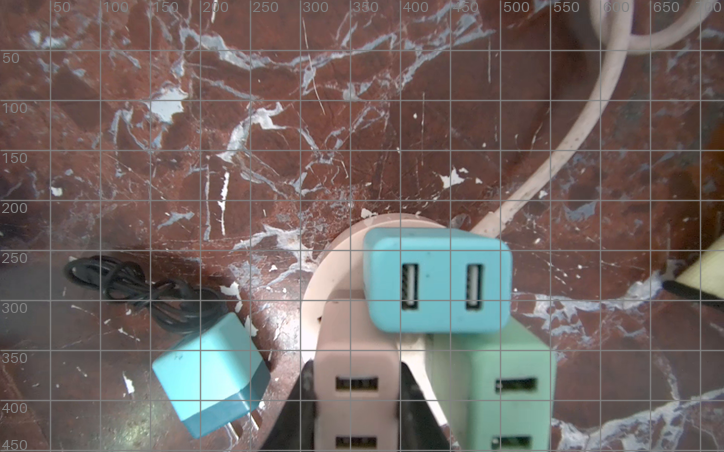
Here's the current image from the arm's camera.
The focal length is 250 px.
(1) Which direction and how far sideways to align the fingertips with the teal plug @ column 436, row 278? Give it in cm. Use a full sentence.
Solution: Relative to the jaws, the side-to-side position of the teal plug @ column 436, row 278 is 2.7cm to the right.
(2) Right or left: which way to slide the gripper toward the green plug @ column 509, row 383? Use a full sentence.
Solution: To line up with the green plug @ column 509, row 383, the gripper must shift right.
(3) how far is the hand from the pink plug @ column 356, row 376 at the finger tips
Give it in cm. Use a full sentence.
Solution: The separation between the fingertips and the pink plug @ column 356, row 376 measures 1.6cm.
